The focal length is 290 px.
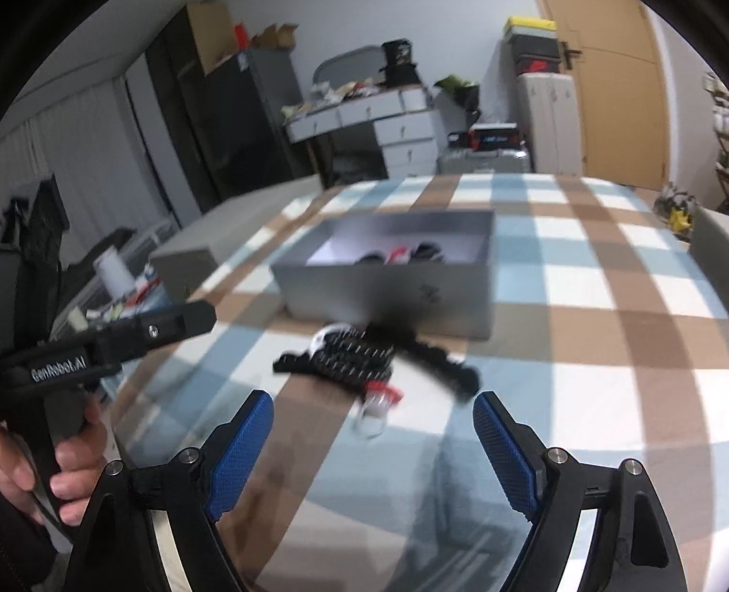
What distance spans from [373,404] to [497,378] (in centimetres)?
8.2

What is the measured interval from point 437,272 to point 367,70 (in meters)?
2.12

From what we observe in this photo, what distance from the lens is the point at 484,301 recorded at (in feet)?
0.59

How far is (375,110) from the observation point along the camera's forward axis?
57.06 inches

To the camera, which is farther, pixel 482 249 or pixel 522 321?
pixel 482 249

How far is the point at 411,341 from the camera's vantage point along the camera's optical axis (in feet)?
0.65

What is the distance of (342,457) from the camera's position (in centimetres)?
15.6

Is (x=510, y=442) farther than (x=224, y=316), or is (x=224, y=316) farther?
(x=224, y=316)

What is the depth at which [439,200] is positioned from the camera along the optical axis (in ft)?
1.50

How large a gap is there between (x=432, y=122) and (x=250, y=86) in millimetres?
1259

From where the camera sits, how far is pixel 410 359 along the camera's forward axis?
0.675 ft

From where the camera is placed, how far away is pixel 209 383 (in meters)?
0.24

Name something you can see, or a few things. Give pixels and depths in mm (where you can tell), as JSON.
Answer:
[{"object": "black strap", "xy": [443, 359], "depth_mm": 179}, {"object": "grey open box", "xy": [391, 288], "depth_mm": 207}, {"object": "black bead bracelet", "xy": [354, 357]}]

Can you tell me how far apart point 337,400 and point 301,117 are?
77.06 inches

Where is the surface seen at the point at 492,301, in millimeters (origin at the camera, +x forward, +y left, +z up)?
(184, -86, -3)

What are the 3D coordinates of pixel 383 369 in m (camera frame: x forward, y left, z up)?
(0.184, -0.012, -0.047)

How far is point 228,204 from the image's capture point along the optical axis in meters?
0.83

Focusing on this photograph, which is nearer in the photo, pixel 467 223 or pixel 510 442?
pixel 510 442
